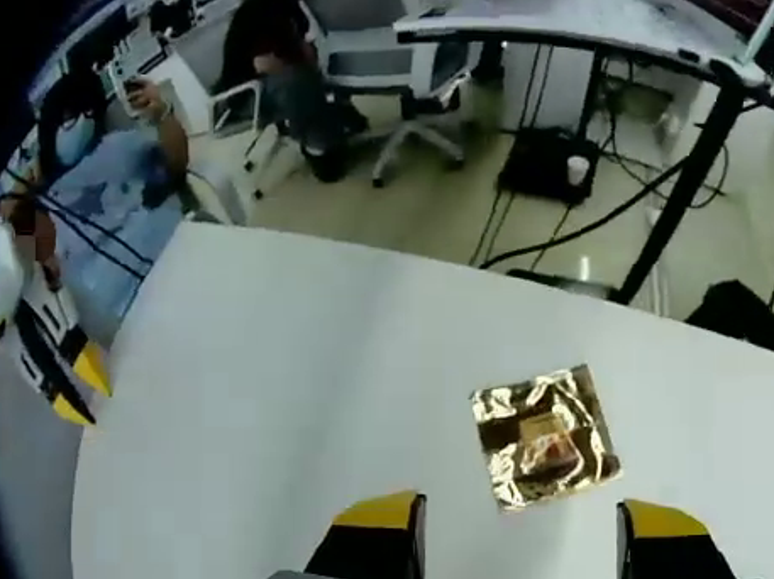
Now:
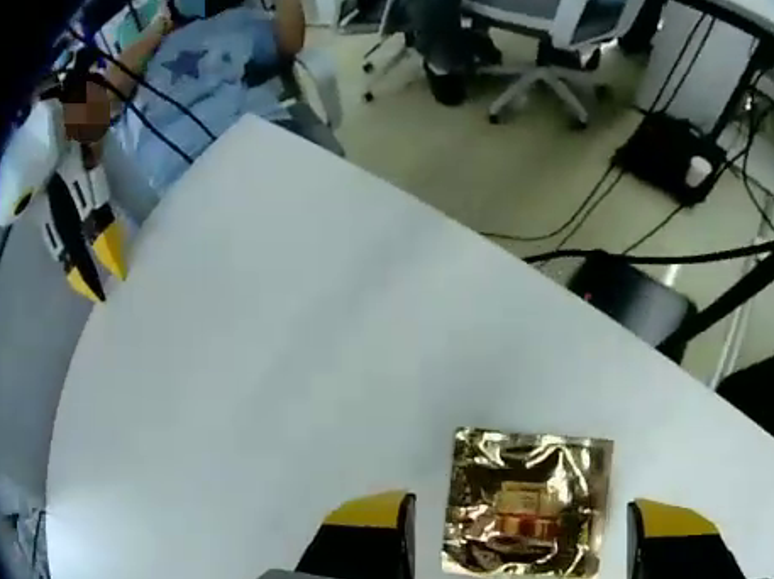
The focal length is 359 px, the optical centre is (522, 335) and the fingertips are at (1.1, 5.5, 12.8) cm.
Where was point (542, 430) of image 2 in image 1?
[532, 376]
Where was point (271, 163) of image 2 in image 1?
[221, 255]
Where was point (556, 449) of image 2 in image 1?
[548, 385]
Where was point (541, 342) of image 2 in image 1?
[508, 319]
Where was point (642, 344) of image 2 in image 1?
[591, 299]
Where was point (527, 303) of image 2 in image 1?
[484, 297]
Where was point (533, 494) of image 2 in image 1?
[545, 422]
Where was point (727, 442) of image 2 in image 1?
[696, 356]
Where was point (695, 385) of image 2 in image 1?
[647, 316]
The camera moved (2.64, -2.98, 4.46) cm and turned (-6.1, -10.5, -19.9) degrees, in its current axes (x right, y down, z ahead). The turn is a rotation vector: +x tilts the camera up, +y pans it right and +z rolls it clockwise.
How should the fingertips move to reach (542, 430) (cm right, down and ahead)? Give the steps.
In image 1: (532, 376)
Lens distortion: small
Without the rotation = (532, 376) rotated by (6.1, 10.5, 19.9) degrees = (589, 351)
Disparity in y = 351 - 430 = -79 px
Pixels from centre = 351 - 335 = 16 px
Depth = (focal length * move down - pixels from centre * move ahead) / disparity = (359 * (-2.98) - 16 * 4.46) / (-79) = (-1069.82 - 71.36) / (-79) = -1141.18 / (-79) = 14.4 cm
Right of the camera = (x - centre x) * depth / focal length = (542 - 522) * 14.4 / 359 = 0.8 cm
Down from the camera = (y - centre y) * depth / focal length = (430 - 335) * 14.4 / 359 = 3.8 cm
From the fingertips = (right, down, depth) - fingertips = (0.8, 3.8, 14.4) - (1.1, 5.5, 12.8) = (-0.3, -1.7, 1.6) cm
Would the fingertips close on that exact spot? no
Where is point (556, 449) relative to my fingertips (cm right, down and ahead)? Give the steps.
In image 1: (548, 385)
Lens distortion: small
Without the rotation = (548, 385) rotated by (6.1, 10.5, 19.9) degrees = (601, 365)
Disparity in y = 365 - 449 = -84 px
Pixels from centre = 365 - 335 = 30 px
Depth = (focal length * move down - pixels from centre * move ahead) / disparity = (359 * (-2.98) - 30 * 4.46) / (-84) = (-1069.82 - 133.8) / (-84) = -1203.62 / (-84) = 14.3 cm
Right of the camera ≈ 1.4 cm
Down from the camera ≈ 4.7 cm
From the fingertips = (right, down, depth) - fingertips = (1.4, 4.7, 14.3) - (1.1, 5.5, 12.8) = (0.3, -0.8, 1.5) cm
Would the fingertips close on that exact spot? no
